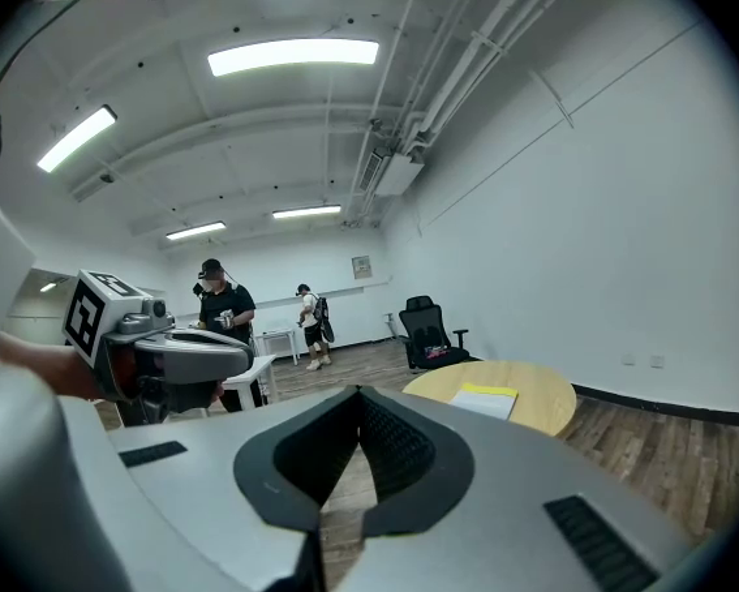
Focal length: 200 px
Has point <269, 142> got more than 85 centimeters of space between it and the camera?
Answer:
yes
